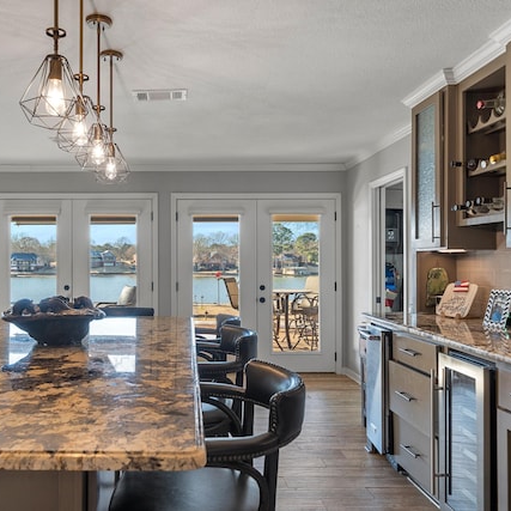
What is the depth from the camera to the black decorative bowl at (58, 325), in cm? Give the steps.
Opposite edges: (2, 320), (102, 314)
Physical size across the view: about 37.2 cm
Size in pixels = sqrt((102 - 2)^2 + (320 - 314)^2) = 100 px
Focal length: about 480 px
Distance = focal length * physical size / size in pixels = 480 * 37.2 / 100 = 178.6 cm
